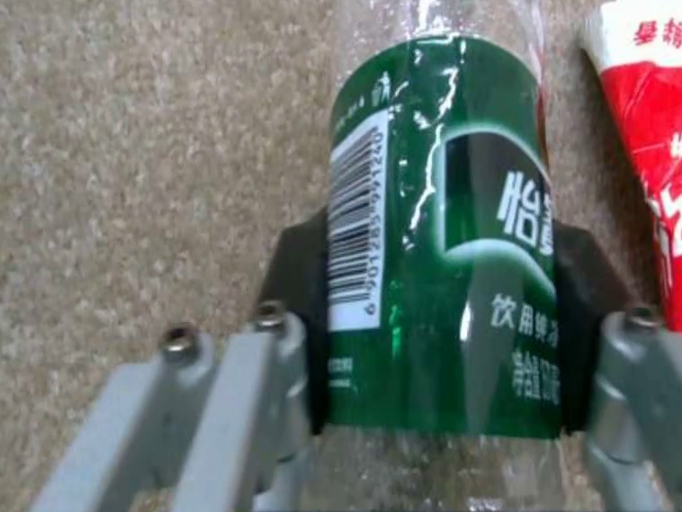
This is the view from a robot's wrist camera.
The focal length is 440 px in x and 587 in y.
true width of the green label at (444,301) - 5 cm
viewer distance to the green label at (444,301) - 8 cm
